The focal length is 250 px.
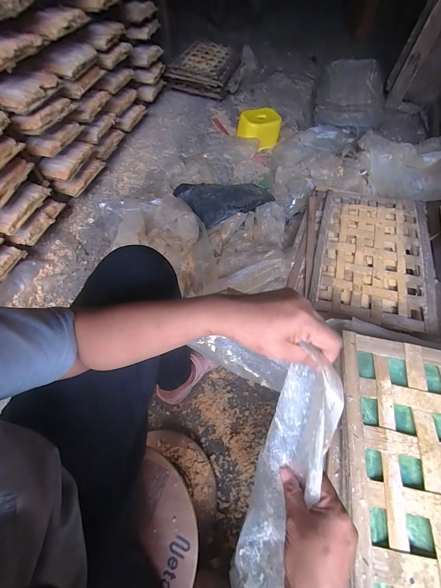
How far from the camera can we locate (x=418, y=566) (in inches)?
14.05

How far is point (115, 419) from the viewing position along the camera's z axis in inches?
16.51

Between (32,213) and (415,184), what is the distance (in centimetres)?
145.9

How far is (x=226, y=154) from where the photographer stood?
134.5 centimetres

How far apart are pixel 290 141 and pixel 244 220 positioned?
0.63 meters

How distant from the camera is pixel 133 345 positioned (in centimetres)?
30.3

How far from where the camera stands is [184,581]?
1.248 ft

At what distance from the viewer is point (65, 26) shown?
0.85m

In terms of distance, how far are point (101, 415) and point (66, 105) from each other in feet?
3.42

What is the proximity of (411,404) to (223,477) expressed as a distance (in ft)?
1.59

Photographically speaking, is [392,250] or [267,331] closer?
[267,331]

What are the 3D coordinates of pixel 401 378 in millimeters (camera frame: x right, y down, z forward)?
(357, 167, 490)

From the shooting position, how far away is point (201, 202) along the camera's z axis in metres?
1.02

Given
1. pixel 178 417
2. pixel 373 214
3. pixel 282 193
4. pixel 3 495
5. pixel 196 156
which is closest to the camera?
pixel 3 495

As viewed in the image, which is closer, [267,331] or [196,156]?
[267,331]

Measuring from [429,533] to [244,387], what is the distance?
0.46 m

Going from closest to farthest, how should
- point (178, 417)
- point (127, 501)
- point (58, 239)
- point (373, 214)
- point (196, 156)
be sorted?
point (127, 501) → point (178, 417) → point (373, 214) → point (58, 239) → point (196, 156)

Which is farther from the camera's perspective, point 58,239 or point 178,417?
point 58,239

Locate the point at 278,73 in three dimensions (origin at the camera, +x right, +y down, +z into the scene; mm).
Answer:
(416, -1581, 1807)

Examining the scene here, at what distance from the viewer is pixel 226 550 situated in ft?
1.91

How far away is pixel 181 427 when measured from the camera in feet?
2.36

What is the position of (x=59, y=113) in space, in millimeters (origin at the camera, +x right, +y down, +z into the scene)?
(-547, -615, 873)

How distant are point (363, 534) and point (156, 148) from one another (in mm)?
1606
